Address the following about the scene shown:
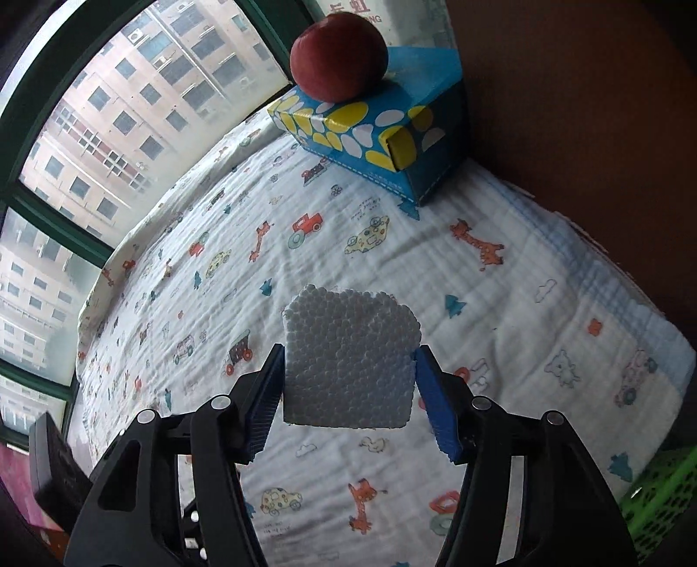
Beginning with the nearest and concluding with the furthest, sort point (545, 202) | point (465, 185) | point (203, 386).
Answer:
point (545, 202), point (465, 185), point (203, 386)

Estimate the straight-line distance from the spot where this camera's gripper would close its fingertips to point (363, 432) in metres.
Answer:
0.084

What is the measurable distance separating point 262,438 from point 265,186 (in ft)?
1.106

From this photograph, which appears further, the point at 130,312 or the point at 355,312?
the point at 130,312

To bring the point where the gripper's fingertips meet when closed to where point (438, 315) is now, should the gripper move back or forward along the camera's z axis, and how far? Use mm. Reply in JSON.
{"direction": "forward", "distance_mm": 56}

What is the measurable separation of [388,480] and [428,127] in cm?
25.2

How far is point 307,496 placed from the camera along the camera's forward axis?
163 millimetres

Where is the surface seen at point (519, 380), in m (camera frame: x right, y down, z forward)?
(0.109, 0.064, 0.141)

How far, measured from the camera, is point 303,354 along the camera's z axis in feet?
0.350

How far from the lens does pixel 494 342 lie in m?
0.160

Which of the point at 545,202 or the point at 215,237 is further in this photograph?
the point at 215,237

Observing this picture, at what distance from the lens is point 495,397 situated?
0.474 feet

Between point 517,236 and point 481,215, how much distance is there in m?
0.036

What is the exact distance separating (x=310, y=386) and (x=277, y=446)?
0.456 ft

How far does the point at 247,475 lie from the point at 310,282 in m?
0.197

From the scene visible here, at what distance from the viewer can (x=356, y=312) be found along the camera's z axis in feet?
0.369

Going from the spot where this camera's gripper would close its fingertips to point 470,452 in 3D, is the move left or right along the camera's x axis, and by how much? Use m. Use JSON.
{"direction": "right", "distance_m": 0.032}

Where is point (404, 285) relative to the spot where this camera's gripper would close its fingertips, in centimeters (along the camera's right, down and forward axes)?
(4.0, -3.4, 7.7)

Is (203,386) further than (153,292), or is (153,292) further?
(153,292)

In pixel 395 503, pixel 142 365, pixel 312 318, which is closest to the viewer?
pixel 312 318

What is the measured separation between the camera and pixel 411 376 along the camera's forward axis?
0.349 ft

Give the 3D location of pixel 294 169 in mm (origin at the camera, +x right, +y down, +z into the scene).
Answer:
(-76, -150, 332)

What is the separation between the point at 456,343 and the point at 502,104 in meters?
0.173

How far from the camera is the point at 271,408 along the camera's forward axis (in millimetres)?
87

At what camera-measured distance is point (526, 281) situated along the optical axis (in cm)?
16.3

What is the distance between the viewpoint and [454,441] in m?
0.063

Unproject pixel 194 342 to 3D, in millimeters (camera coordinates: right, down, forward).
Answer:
(-191, 73, 281)
